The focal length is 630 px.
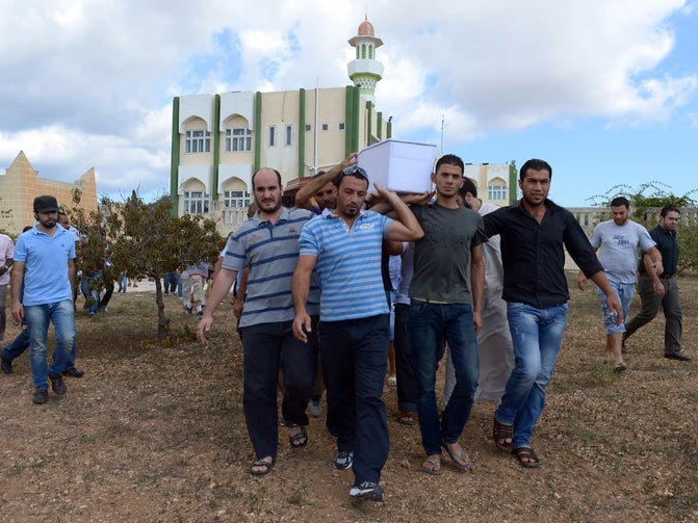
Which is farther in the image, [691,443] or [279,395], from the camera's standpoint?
[279,395]

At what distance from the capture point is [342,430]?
4.11m

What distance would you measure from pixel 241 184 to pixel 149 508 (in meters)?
35.0

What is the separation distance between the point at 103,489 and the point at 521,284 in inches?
117

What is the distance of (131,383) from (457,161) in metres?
4.28

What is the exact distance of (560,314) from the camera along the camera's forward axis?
4204mm

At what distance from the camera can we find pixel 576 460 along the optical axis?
439 centimetres

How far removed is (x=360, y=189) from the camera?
12.5 ft

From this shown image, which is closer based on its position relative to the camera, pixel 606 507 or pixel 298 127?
pixel 606 507

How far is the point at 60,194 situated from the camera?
28831mm

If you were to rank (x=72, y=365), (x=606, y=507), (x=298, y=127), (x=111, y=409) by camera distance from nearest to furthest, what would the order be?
(x=606, y=507) → (x=111, y=409) → (x=72, y=365) → (x=298, y=127)

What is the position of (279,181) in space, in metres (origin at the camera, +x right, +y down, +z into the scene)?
(-0.45, -0.52, 4.09)

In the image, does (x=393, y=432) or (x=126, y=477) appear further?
(x=393, y=432)

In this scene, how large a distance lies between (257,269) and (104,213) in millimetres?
4899

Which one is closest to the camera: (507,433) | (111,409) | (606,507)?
(606,507)

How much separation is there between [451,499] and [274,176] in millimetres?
2273

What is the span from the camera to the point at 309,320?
374 cm

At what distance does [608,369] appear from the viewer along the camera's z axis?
22.5ft

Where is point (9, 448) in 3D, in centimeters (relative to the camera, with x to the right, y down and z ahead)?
(-248, 137, 464)

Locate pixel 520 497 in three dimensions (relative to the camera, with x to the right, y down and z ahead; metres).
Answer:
(1.03, 1.41, 3.76)

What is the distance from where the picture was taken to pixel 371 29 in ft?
134

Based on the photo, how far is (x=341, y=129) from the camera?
115ft

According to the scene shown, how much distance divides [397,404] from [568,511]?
215 cm
